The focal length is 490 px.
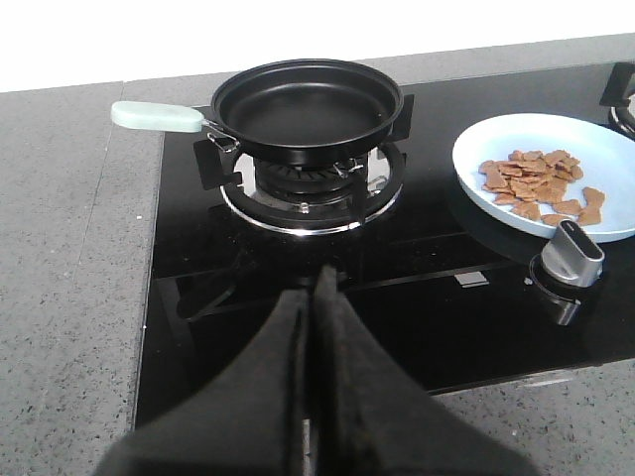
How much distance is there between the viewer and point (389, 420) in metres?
0.07

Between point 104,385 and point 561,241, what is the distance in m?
0.33

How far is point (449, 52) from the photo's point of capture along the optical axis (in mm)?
713

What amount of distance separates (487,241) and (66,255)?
35.0 centimetres

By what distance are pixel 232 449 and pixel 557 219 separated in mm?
412

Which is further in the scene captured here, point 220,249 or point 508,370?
point 220,249

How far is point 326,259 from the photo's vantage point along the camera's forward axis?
15.38 inches

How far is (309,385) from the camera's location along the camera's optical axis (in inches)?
3.87

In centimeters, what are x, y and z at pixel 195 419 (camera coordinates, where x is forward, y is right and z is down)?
(6.3, -1.6, 2.6)

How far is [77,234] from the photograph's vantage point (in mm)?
427

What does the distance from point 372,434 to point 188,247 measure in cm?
36.5

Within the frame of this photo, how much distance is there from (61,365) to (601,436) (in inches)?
13.40

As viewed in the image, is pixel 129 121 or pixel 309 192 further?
pixel 309 192

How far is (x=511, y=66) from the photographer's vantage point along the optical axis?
66.8 cm

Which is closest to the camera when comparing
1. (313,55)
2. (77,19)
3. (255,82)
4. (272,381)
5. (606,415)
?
(272,381)

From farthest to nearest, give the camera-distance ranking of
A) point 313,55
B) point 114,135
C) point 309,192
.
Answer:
point 313,55, point 114,135, point 309,192

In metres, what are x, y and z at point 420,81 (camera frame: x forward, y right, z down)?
(0.642, 0.134, -0.177)

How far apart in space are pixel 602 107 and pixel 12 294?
623mm

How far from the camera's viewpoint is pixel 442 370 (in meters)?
0.32

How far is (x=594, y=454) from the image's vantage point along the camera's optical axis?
275mm

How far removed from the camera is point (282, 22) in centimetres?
65.1

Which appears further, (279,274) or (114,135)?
(114,135)

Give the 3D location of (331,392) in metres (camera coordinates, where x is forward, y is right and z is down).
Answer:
(0.085, 0.002, 0.031)
